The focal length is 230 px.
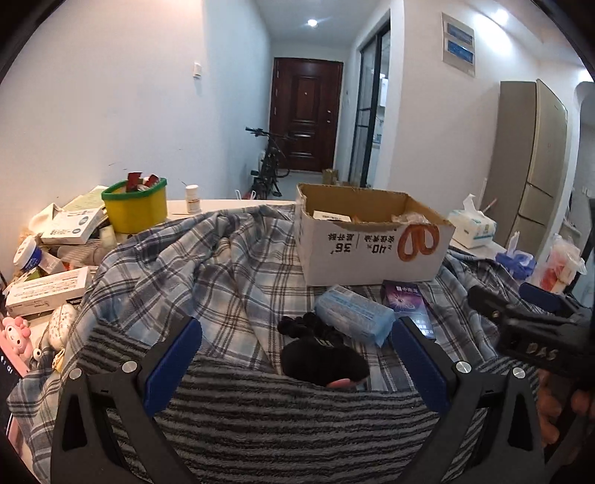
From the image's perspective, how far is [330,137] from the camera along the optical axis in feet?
12.143

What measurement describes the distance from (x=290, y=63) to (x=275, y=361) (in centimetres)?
435.8

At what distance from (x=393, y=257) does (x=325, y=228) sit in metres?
0.103

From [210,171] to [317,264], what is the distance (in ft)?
4.860

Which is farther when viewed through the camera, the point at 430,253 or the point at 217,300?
the point at 430,253

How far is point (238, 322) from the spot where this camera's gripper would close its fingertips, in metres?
0.120

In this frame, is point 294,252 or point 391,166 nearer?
point 294,252

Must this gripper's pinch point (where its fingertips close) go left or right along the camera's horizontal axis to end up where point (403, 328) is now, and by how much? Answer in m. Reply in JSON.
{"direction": "right", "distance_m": 0.049}

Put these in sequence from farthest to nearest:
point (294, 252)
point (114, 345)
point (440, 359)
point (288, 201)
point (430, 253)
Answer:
1. point (288, 201)
2. point (294, 252)
3. point (430, 253)
4. point (114, 345)
5. point (440, 359)

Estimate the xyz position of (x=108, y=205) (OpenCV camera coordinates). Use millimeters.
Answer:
(-371, -90, 328)

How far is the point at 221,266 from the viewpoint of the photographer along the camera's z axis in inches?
10.89

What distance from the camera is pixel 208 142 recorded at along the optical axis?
133.2 cm

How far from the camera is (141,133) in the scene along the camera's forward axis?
66.1cm

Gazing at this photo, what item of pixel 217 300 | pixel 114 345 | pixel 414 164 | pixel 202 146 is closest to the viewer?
pixel 114 345

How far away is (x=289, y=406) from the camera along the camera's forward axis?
118 millimetres

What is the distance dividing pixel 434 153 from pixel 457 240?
4.131 feet

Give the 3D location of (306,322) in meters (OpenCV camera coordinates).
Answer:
(0.009, 0.072, 0.224)

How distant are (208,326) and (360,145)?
2877mm

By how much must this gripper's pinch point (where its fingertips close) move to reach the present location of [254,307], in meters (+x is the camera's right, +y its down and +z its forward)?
(-0.045, 0.024, 0.103)

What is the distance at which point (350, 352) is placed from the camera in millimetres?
160

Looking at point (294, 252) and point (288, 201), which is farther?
point (288, 201)

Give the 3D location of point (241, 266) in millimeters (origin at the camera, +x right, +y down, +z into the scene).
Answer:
(-69, 18, 277)

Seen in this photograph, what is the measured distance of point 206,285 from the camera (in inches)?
10.28

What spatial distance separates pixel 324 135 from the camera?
12.086ft

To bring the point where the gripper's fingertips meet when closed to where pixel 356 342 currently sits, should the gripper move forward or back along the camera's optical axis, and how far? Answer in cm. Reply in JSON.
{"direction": "forward", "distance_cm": 7.6}

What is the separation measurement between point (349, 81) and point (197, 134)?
2.897 meters

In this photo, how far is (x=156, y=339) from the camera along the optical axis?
0.188 metres
